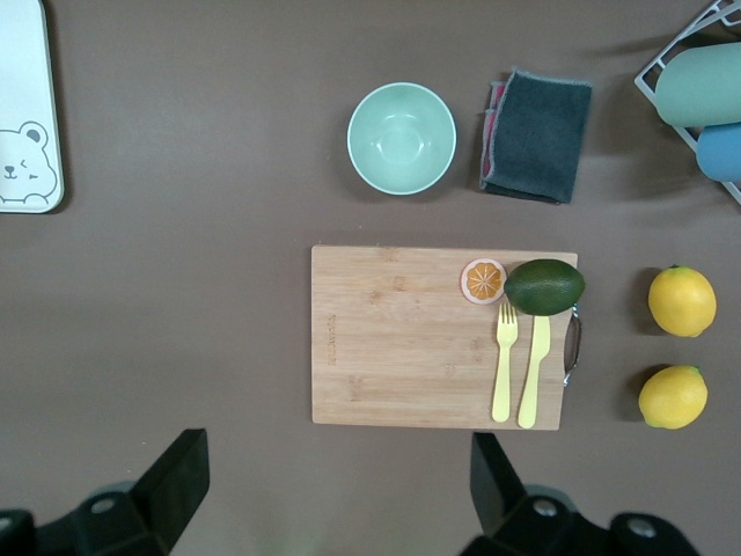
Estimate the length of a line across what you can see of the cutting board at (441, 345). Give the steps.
Physical size ≈ 23.6 cm
Opposite edges: (440, 427), (444, 249)
Size in the image = √((444 - 440)² + (427 - 249)²) = 178 px
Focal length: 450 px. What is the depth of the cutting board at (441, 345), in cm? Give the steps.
Distance = focal length · physical size / size in the image = 450 · 23.6 / 178 = 59.7 cm
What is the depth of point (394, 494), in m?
0.629
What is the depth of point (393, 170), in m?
0.537
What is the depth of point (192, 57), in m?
0.536
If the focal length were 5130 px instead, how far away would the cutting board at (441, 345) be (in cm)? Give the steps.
Distance = focal length · physical size / size in the image = 5130 · 23.6 / 178 = 680.2 cm
